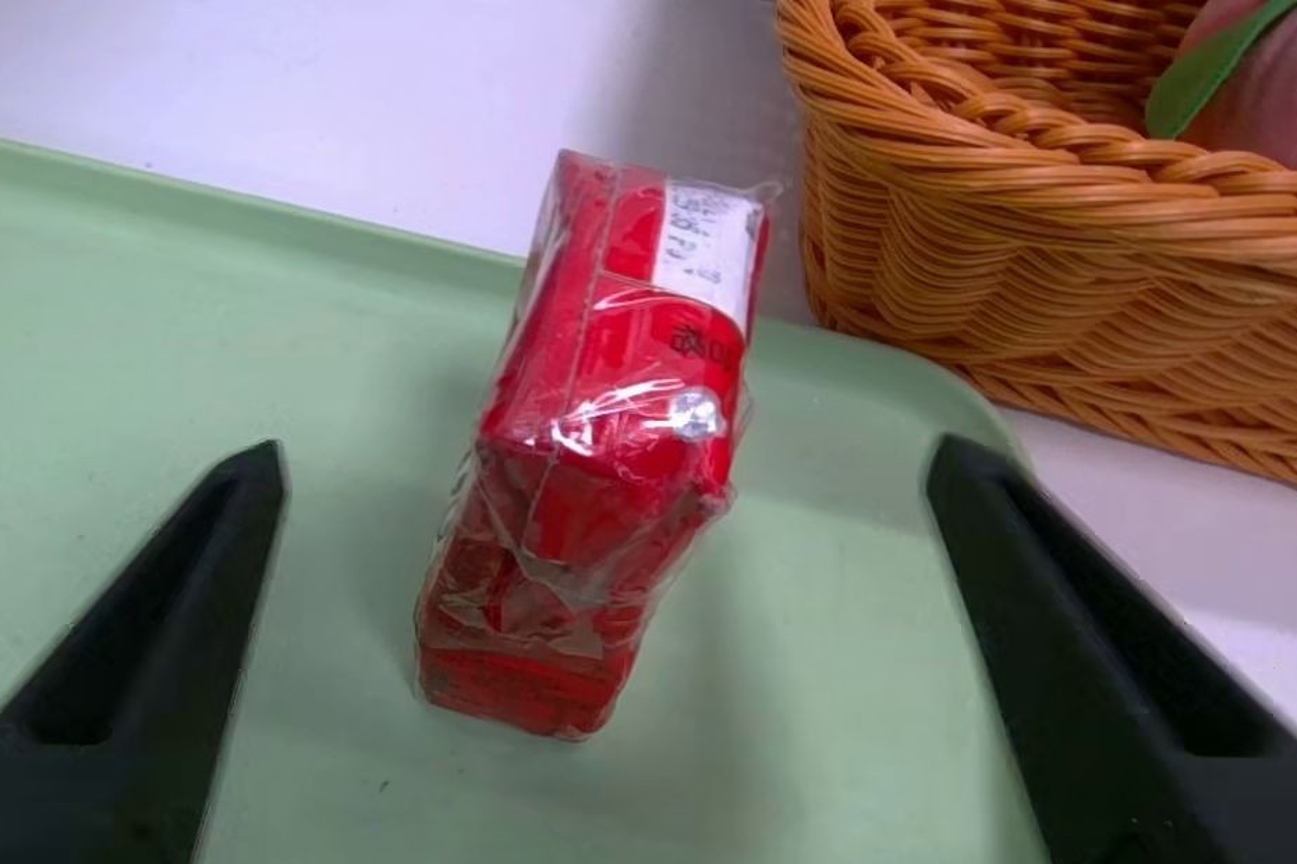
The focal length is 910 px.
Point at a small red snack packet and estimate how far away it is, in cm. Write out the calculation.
Position in the image: (592, 489)
Opposite edges: (480, 414), (730, 492)
Size in pixels = √((730 - 480)² + (492 - 414)²) = 262 px
Actual size ≈ 2.7 cm
Distance = focal length · actual size / size in pixels = 910 · 2.7 / 262 = 9.4 cm
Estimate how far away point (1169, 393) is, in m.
0.20
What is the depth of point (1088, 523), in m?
0.20
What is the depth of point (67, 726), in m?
0.08
